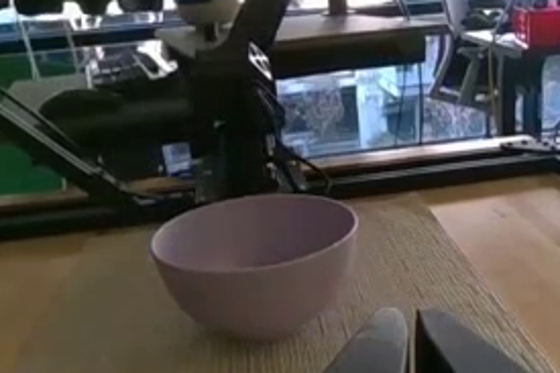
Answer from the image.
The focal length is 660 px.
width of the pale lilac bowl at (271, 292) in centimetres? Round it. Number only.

13

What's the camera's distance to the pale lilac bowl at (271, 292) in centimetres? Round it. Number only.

43

